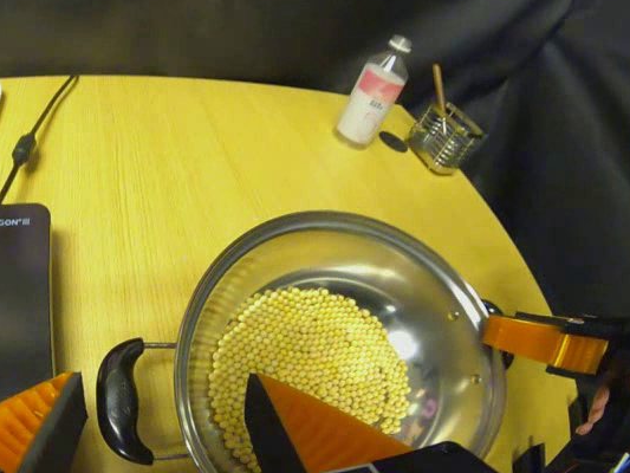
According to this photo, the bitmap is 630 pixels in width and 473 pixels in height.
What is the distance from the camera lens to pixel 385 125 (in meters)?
0.634

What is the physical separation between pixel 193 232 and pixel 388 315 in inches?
7.47

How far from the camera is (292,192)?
411 mm

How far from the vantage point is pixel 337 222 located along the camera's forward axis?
0.277 meters

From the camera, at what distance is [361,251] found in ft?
0.989

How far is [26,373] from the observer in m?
0.148

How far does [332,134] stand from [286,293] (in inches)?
12.96

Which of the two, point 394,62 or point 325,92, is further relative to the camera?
point 325,92

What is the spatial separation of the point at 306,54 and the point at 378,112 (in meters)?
0.169

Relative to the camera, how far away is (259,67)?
523mm

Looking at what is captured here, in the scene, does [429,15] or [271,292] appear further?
[429,15]

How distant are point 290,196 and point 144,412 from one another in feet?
0.913

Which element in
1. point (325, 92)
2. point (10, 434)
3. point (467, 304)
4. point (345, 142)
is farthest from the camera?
point (325, 92)

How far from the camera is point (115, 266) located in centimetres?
26.3

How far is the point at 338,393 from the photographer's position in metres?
0.264

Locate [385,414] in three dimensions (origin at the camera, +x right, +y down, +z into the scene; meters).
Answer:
(0.070, 0.156, 0.272)

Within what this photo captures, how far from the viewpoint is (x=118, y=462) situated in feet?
0.584

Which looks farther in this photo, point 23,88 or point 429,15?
point 429,15

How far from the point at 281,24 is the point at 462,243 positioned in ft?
1.378

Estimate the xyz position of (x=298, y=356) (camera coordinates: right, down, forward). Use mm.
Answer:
(-7, 98, 265)

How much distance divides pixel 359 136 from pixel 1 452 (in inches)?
20.73

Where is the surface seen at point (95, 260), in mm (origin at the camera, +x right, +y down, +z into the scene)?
(-169, 23, 257)

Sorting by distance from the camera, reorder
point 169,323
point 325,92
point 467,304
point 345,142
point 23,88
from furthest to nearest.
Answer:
point 325,92, point 345,142, point 23,88, point 467,304, point 169,323
